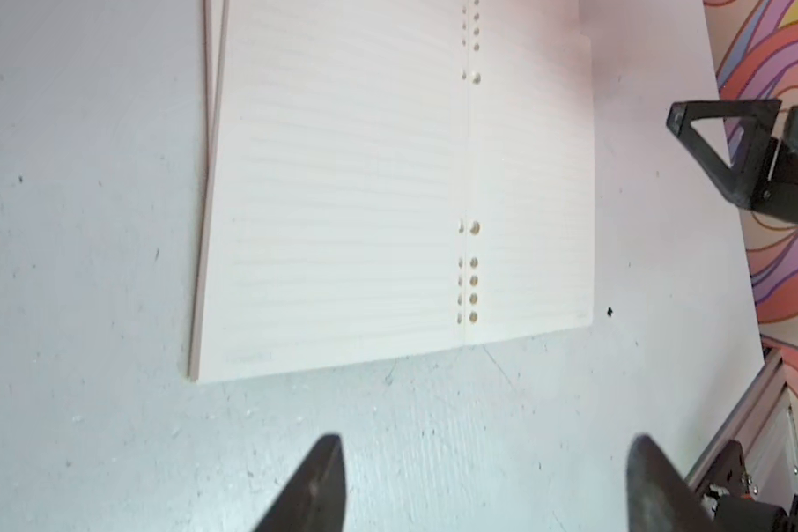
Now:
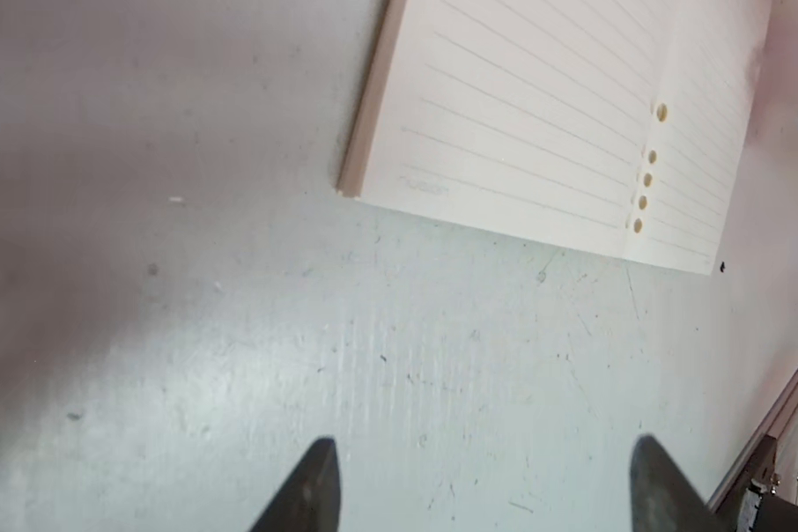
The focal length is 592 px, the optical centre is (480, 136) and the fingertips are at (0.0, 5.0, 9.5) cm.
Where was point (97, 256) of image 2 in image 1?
[33, 466]
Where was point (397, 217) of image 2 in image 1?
[237, 381]
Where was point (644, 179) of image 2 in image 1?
[469, 281]
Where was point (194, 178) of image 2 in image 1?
[85, 403]
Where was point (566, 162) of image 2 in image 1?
[380, 298]
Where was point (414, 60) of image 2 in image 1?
[226, 281]
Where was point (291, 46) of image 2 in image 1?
[136, 306]
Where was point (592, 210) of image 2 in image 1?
[416, 323]
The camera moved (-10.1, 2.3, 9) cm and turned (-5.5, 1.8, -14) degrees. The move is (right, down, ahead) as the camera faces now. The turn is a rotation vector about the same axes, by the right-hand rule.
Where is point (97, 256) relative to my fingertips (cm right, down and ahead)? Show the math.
Match in image 1: (33, 466)
Lens distortion: small
With the camera's turn undone = (33, 466) rotated by (5.5, -1.8, 14) degrees = (-38, 287)
Shift in x = -38 - 97 = -135 px
Pixels from centre = -38 - 480 = -518 px
Depth = (focal length · move right - pixels from centre · move ahead) / shift = (592 · (-10.1) - (-518) · 9) / (-135) = (-5979.2 - (-4662)) / (-135) = -1317.2 / (-135) = 9.8 cm
Right of the camera = (x - centre x) · depth / focal length = (97 - 480) · 9.8 / 592 = -6.3 cm
Down from the camera = (y - centre y) · depth / focal length = (256 - 136) · 9.8 / 592 = 2.0 cm
From the fingertips = (right, down, depth) - fingertips = (-6.3, 2.0, 9.8) - (0.0, 5.0, 9.5) = (-6.3, -3.0, 0.3) cm
Would closing now pinch that exact spot? no
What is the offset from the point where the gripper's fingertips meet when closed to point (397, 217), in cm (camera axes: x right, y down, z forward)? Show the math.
Match in image 1: (237, 381)
Lens distortion: small
With the camera's turn undone = (237, 381) rotated by (5.5, -1.8, 14) degrees = (178, 254)
Shift in x = 178 - 397 = -219 px
Pixels from centre = 178 - 480 = -302 px
Depth = (focal length · move right - pixels from centre · move ahead) / shift = (592 · (-10.1) - (-302) · 9) / (-219) = (-5979.2 - (-2718)) / (-219) = -3261.2 / (-219) = 14.9 cm
Right of the camera = (x - centre x) · depth / focal length = (397 - 480) · 14.9 / 592 = -2.1 cm
Down from the camera = (y - centre y) · depth / focal length = (217 - 136) · 14.9 / 592 = 2.0 cm
From the fingertips = (right, down, depth) - fingertips = (-2.1, 2.0, 14.9) - (0.0, 5.0, 9.5) = (-2.1, -3.0, 5.4) cm
Would closing now pinch that exact spot? no
